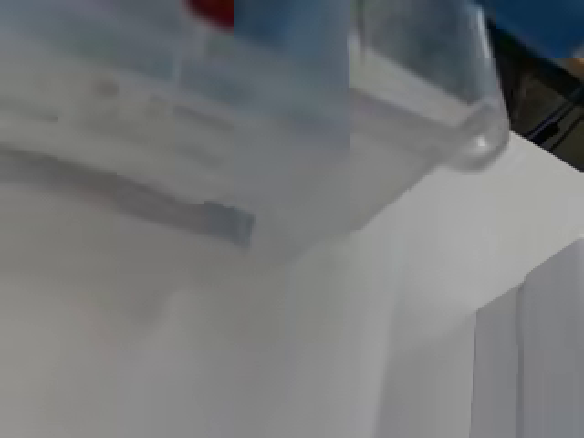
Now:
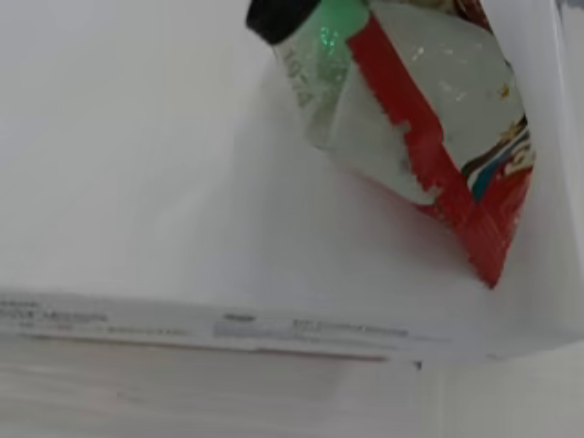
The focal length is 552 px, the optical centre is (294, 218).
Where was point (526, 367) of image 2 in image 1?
[334, 299]
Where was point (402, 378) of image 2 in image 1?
[233, 291]
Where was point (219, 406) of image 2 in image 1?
[64, 288]
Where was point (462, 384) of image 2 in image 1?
[282, 302]
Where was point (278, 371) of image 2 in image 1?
[124, 269]
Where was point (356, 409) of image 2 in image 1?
[190, 308]
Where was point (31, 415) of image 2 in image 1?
out of view
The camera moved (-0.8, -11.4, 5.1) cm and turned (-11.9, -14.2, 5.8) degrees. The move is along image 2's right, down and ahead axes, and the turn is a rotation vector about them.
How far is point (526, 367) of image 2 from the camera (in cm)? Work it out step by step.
Match in image 1: (334, 299)
Lens distortion: small
Corrected for the turn = (334, 299) rotated by (11.9, 14.2, -5.8) degrees = (479, 173)
Parallax in y = 173 − 367 = -194 px
Pixels from centre = 173 − 218 = -45 px
Depth = (focal length × move down − pixels from centre × move ahead) / parallax = (552 × (-11.4) − (-45) × 5.1) / (-194) = (-6292.8 − (-229.5)) / (-194) = -6063.3 / (-194) = 31.3 cm
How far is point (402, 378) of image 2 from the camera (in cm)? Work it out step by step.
Match in image 1: (233, 291)
Lens distortion: small
Corrected for the turn = (233, 291) rotated by (11.9, 14.2, -5.8) degrees = (373, 174)
Parallax in y = 174 − 378 = -204 px
Pixels from centre = 174 − 218 = -44 px
Depth = (focal length × move down − pixels from centre × move ahead) / parallax = (552 × (-11.4) − (-44) × 5.1) / (-204) = (-6292.8 − (-224.4)) / (-204) = -6068.4 / (-204) = 29.7 cm
